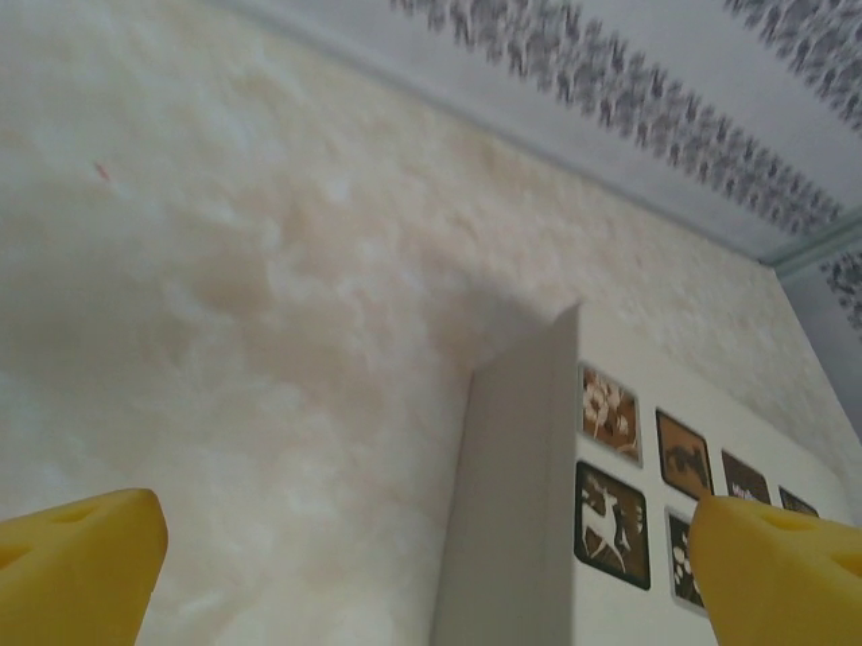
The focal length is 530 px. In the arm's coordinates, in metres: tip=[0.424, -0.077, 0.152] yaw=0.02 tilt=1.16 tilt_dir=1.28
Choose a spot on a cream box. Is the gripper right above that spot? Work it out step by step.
Cream box: pixel (519, 512)
Going straight down, the gripper lands at: (198, 601)
Gap right in the picture ≈ 0.104 m
Gap up in the picture ≈ 0.036 m
Picture right, in the arm's axes = (cos(yaw), sin(yaw)) = (cos(0.02), sin(0.02)) = (1.000, 0.020)
Picture up, in the arm's axes = (-sin(yaw), cos(yaw)) = (-0.020, 1.000)
Move = gap right · picture right + gap up · picture up = 0.104 · (1.000, 0.020) + 0.036 · (-0.020, 1.000) = (0.103, 0.038) m
New position = tip + move = (0.424, -0.077) + (0.103, 0.038) = (0.527, -0.039) m
Distance to move = √(0.103² + 0.038²) = 0.110 m
Lined up (within 0.02 m)? 0.110 ≥ 0.02, so no
